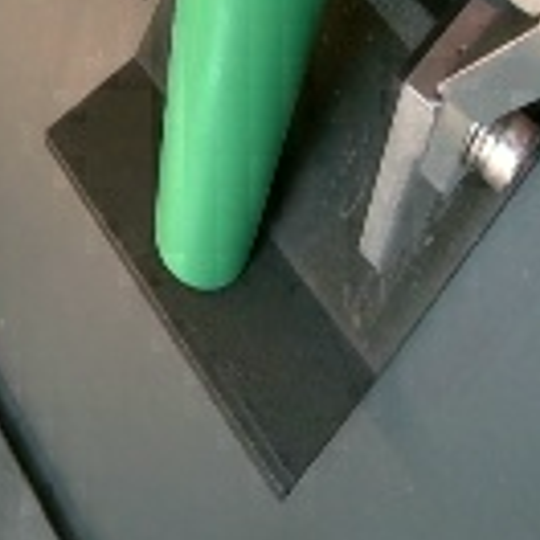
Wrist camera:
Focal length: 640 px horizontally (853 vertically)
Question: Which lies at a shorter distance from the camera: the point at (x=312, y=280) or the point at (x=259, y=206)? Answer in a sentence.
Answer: I'd say the point at (x=259, y=206).

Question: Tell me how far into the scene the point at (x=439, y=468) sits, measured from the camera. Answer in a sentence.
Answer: I'd estimate 20.5 cm.

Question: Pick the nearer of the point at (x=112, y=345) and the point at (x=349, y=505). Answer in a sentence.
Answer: I'd say the point at (x=349, y=505).

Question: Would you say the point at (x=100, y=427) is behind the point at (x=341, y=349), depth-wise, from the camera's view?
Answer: Yes.

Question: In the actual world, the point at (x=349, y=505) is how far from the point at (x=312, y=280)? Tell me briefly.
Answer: 5.9 cm

